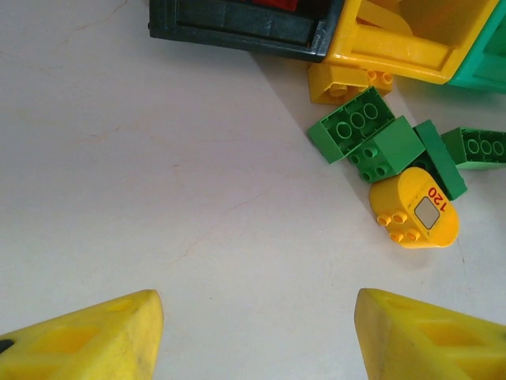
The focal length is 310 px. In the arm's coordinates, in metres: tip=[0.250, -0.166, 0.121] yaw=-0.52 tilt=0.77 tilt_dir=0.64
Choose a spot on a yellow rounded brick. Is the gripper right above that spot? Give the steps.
Yellow rounded brick: at (415, 210)
Going straight down, the gripper lands at: (196, 287)
Offset right in the picture: about 0.146 m
Offset up in the picture: about 0.048 m
Picture right, in the arm's axes = (cos(yaw), sin(yaw)) = (cos(-0.52), sin(-0.52)) = (0.868, -0.497)
Picture up, in the arm's axes = (-sin(yaw), cos(yaw)) = (0.497, 0.868)
Move = offset right * picture right + offset up * picture up = 0.146 * (0.868, -0.497) + 0.048 * (0.497, 0.868) = (0.151, -0.031) m
Target = tip + move = (0.250, -0.166) + (0.151, -0.031) = (0.401, -0.197) m
Length of the move = sqrt(0.151^2 + (-0.031)^2) = 0.154 m
Lined up (within 0.02 m)? 0.154 >= 0.02, so no
